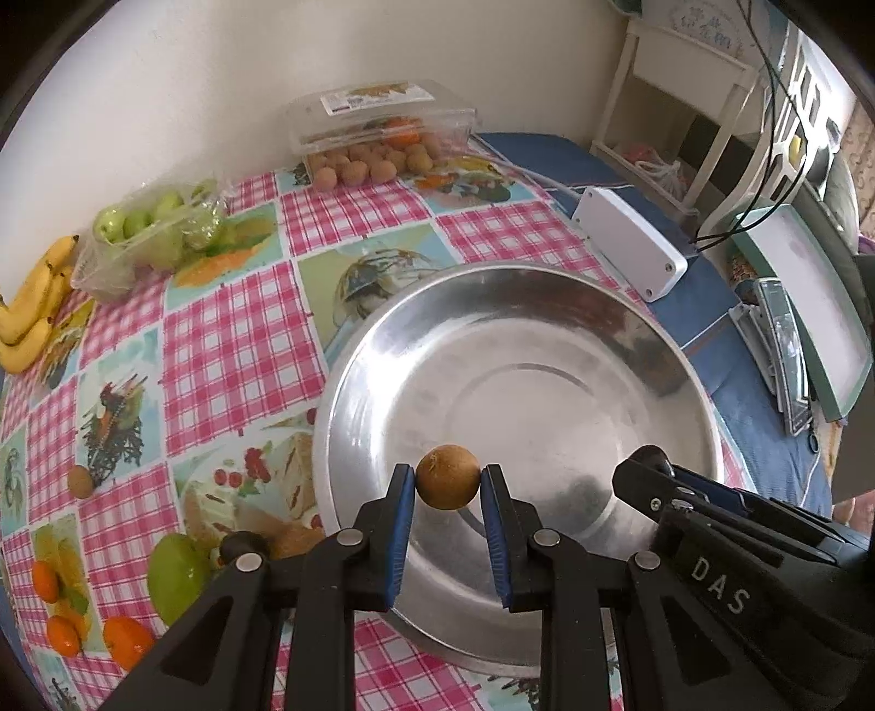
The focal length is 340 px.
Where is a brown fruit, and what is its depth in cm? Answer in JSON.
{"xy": [448, 472], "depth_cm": 11.2}
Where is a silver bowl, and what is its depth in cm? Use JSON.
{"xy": [530, 366], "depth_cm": 20.7}
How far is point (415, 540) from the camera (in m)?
0.155
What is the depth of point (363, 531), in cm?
7.8
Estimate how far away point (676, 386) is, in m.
0.184
